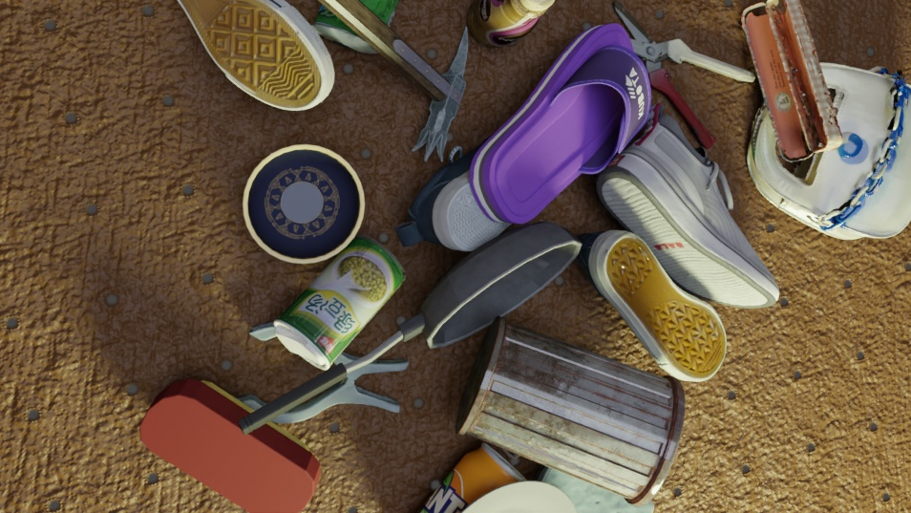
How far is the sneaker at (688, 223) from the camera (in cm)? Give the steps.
Opposite edges: (626, 147), (774, 305)
Real size across the line of sight ~ 23.6 cm
Size in pixels = sqrt((774 - 626)**2 + (305 - 147)**2) = 216 px
Focal length ~ 880 px
Distance = focal length * real size / size in pixels = 880 * 23.6 / 216 = 96.1 cm
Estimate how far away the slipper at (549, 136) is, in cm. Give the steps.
Opposite edges: (631, 41), (482, 211)
Real size across the line of sight ~ 22.1 cm
Size in pixels = sqrt((631 - 482)**2 + (211 - 41)**2) = 226 px
Distance = focal length * real size / size in pixels = 880 * 22.1 / 226 = 86.1 cm
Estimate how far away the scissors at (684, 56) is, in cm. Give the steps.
Opposite edges: (613, 1), (740, 82)
Real size across the line of sight ~ 16.8 cm
Size in pixels = sqrt((740 - 613)**2 + (82 - 1)**2) = 151 px
Distance = focal length * real size / size in pixels = 880 * 16.8 / 151 = 97.9 cm
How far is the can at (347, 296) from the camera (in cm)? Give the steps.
Opposite edges: (390, 251), (292, 353)
Real size across the line of sight ~ 13.6 cm
Size in pixels = sqrt((390 - 292)**2 + (353 - 251)**2) = 141 px
Distance = focal length * real size / size in pixels = 880 * 13.6 / 141 = 84.9 cm
